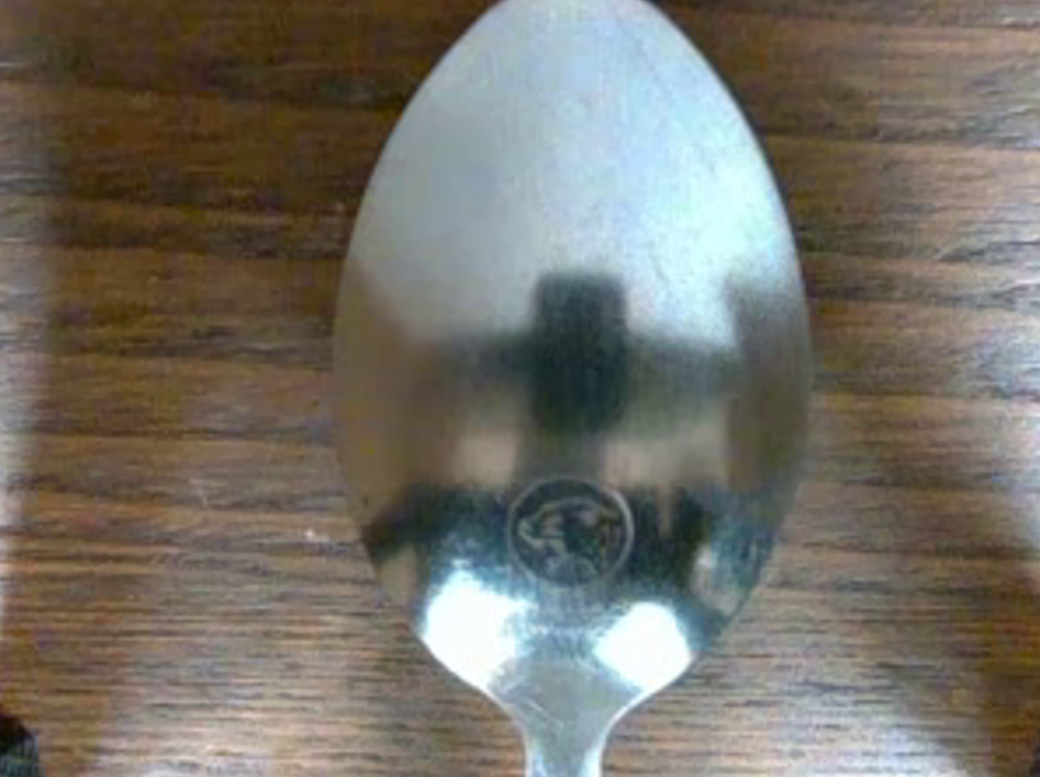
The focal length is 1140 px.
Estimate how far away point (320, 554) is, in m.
0.09
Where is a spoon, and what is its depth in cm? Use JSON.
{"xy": [569, 327], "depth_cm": 6.6}
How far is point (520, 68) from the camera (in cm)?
6.5
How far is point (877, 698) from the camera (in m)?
0.10
